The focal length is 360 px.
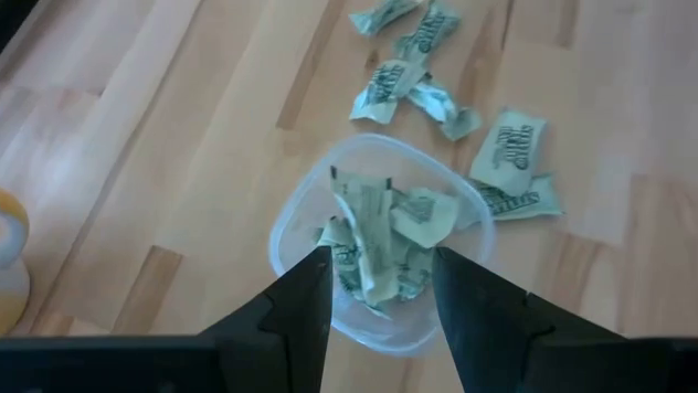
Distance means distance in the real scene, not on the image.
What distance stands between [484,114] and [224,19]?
20.2 cm

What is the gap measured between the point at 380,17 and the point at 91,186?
8.84 inches

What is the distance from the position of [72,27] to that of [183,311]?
242 mm

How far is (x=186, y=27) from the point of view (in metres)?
0.269

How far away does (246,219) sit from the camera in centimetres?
21.8

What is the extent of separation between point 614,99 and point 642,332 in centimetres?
14.1

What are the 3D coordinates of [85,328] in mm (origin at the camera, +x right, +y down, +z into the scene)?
(-152, 76, 205)

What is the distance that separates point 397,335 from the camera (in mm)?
188

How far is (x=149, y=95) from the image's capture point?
25.2cm

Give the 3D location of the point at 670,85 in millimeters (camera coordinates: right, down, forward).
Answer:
(206, -71, 226)

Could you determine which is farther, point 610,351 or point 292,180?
point 292,180

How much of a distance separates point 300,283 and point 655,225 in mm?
221

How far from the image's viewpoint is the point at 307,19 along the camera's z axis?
264 mm

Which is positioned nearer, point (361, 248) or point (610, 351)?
point (610, 351)

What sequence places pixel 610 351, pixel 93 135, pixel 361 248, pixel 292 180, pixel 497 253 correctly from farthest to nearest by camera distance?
1. pixel 93 135
2. pixel 292 180
3. pixel 497 253
4. pixel 361 248
5. pixel 610 351

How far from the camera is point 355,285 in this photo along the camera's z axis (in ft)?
0.595

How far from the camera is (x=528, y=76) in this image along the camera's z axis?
0.236 metres

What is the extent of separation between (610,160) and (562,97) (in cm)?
4.9

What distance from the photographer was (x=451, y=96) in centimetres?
23.5

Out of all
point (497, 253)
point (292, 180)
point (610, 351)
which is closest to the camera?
point (610, 351)

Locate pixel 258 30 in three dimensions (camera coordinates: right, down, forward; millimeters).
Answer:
(-66, -122, 263)

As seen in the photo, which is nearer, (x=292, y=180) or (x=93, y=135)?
(x=292, y=180)

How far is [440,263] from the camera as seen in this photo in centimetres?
9.7
